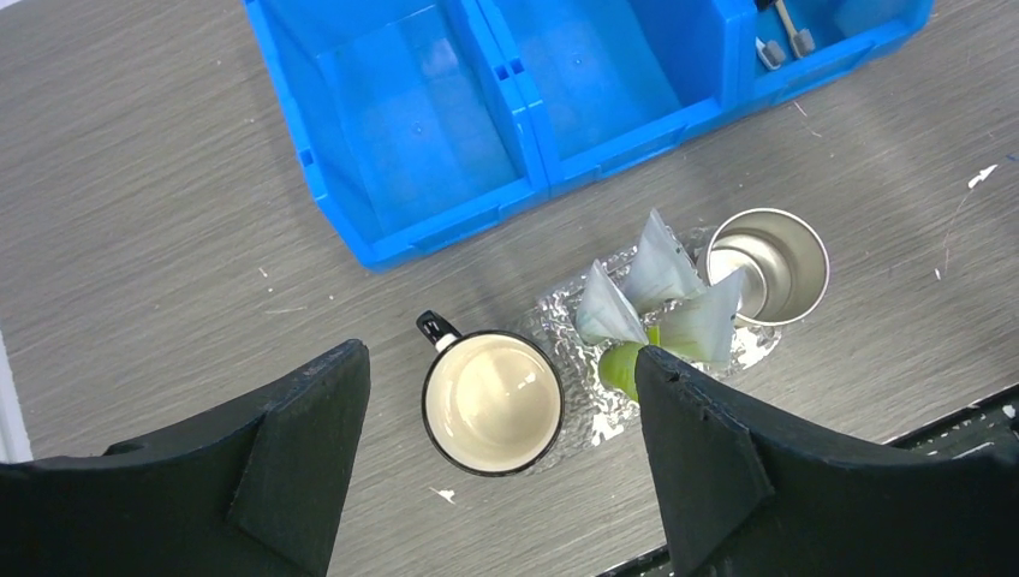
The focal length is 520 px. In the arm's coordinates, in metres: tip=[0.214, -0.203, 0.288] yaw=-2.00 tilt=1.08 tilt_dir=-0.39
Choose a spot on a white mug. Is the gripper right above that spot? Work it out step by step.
White mug: at (493, 387)
Going straight down, the gripper lands at: (523, 380)
Error right in the image ≈ -0.019 m
Error up in the image ≈ -0.004 m
Image right, in the arm's axes = (cos(yaw), sin(yaw)) = (cos(-2.00), sin(-2.00)) = (-0.416, -0.909)
Image up, in the arm's axes = (-sin(yaw), cos(yaw)) = (0.909, -0.416)
Move = error right × image right + error up × image up = -0.019 × (-0.416, -0.909) + (-0.004) × (0.909, -0.416) = (0.004, 0.019) m
Target = tip + move = (0.214, -0.203) + (0.004, 0.019) = (0.218, -0.184) m
Length of the move = √(0.004² + 0.019²) = 0.019 m
Lined up (within 0.02 m)? 0.019 < 0.02, so yes
